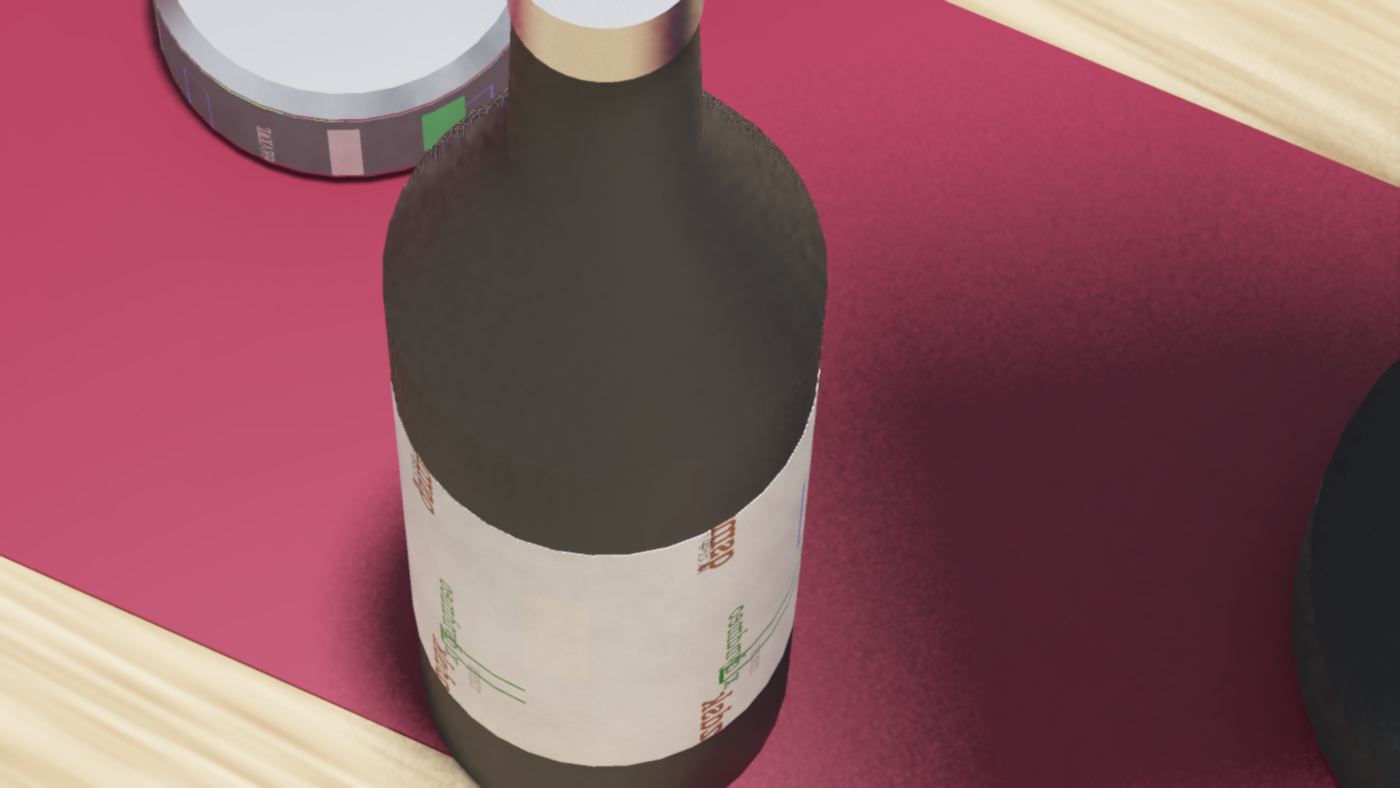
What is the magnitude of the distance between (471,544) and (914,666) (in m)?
0.163

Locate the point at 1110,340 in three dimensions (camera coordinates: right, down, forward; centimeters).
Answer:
(8.7, -1.1, 101.8)

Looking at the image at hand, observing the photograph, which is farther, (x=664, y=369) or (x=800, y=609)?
(x=800, y=609)

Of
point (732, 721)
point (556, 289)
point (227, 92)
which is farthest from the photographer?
point (227, 92)

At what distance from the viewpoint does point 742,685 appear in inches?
36.42

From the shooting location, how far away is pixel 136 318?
1015 millimetres

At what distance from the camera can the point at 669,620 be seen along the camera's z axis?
868 mm

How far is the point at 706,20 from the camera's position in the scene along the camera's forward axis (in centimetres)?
104.7

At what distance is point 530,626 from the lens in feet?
2.861

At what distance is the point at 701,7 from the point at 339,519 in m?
0.297

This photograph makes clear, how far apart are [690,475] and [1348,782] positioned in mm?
217

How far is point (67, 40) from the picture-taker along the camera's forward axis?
1042 mm

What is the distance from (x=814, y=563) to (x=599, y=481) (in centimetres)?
19.8

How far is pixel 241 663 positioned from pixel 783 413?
0.208 m

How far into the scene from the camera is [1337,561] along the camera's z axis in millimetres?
960

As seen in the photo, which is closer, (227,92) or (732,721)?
(732,721)

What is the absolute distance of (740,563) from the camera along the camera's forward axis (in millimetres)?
862

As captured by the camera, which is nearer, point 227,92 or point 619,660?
point 619,660

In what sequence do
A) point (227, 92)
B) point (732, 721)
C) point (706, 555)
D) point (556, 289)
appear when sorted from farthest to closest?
point (227, 92) > point (732, 721) > point (706, 555) > point (556, 289)

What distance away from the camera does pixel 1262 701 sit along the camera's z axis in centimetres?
98.5

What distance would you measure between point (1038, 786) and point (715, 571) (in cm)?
14.6

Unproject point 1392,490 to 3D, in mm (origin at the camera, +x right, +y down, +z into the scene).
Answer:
(140, 19, 967)

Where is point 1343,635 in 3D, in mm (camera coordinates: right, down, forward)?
(128, 48, 954)
